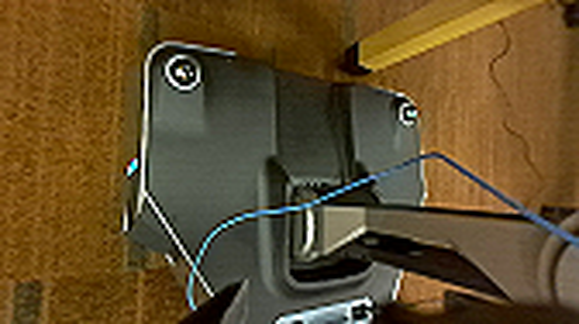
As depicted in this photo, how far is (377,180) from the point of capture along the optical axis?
68.8 centimetres

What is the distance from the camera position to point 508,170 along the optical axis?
1574mm

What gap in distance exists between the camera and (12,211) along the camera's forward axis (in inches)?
24.11

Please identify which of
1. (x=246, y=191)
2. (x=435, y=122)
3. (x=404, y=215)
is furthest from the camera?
(x=435, y=122)

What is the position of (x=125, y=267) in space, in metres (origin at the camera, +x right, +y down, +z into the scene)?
(-0.369, 0.237, 0.704)

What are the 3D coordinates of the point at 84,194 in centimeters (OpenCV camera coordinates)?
(-44.0, 7.0, 67.0)

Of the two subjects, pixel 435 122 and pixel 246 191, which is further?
pixel 435 122

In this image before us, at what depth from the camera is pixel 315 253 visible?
1.581 ft

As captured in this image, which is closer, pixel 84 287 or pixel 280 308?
pixel 280 308

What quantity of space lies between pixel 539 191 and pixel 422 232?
1877mm

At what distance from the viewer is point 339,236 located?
0.447 m

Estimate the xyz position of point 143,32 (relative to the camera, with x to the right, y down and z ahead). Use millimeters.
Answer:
(-344, -305, 735)

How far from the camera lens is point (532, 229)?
0.842ft

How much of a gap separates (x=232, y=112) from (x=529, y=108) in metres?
1.839

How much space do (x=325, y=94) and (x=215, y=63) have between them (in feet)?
0.872

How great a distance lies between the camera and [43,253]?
0.634 metres

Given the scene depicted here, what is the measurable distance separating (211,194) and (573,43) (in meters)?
2.647

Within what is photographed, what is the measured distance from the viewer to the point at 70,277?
0.654 meters

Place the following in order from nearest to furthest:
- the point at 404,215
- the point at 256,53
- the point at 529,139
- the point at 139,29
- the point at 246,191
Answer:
the point at 404,215 < the point at 246,191 < the point at 139,29 < the point at 256,53 < the point at 529,139

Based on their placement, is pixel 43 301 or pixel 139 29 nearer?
pixel 43 301

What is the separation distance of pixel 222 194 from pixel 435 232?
12.40 inches

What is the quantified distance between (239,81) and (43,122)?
0.432m

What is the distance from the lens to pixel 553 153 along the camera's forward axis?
1855mm
